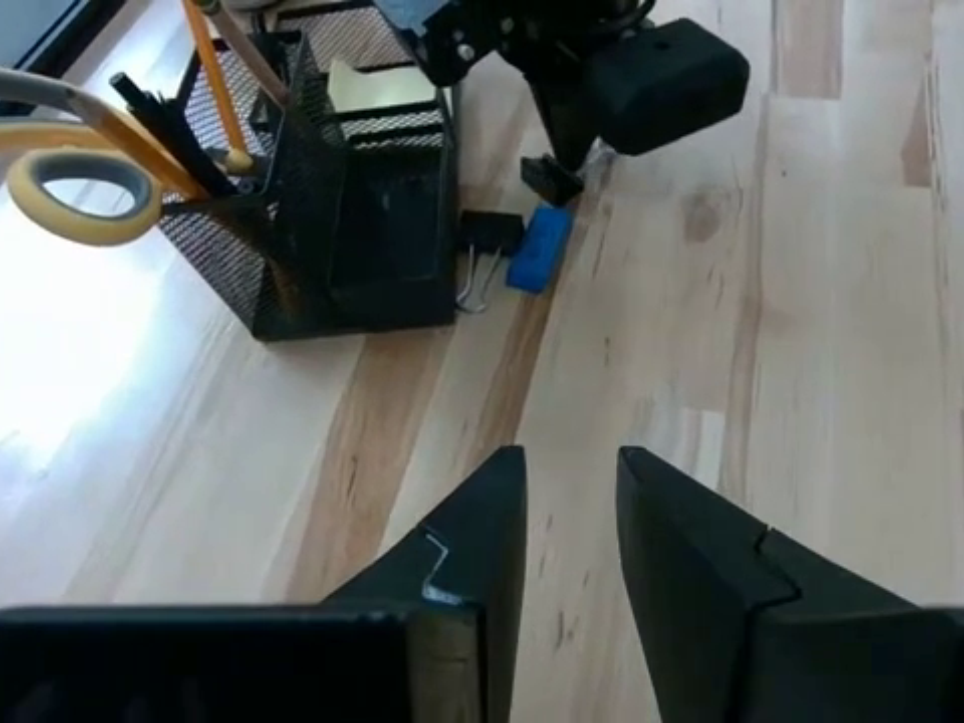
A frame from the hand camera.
Prompt: Seen from the camera, is the motion right or left when the hand shifts sideways from where the tiny blue block near (533,264) is to where the yellow-handled scissors near (97,147) is?
Response: left

Prompt: If this photo were converted to a disparity image with closer points shown lighter, which would be lighter, the tiny blue block near (533,264) or the yellow-handled scissors near (97,147)?
Response: the yellow-handled scissors

Prompt: Cropping away the lower part of the picture bit by bit, which of the tiny blue block near (533,264) or the yellow-handled scissors near (97,147) is the last to remain?
Response: the yellow-handled scissors

Prompt: Does the yellow-handled scissors near (97,147) fall short of being as close to the camera as the tiny blue block near (533,264)?
Response: no

Prompt: To retreat from the organizer near (320,252), should a gripper at the image's centre head left or right in the picture?
Response: right

Prompt: If motion from the yellow-handled scissors near (97,147)'s position to the tiny blue block near (533,264)'s position continued one more equal step, would it end up to the left or right of the tiny blue block near (533,264)?
Response: right

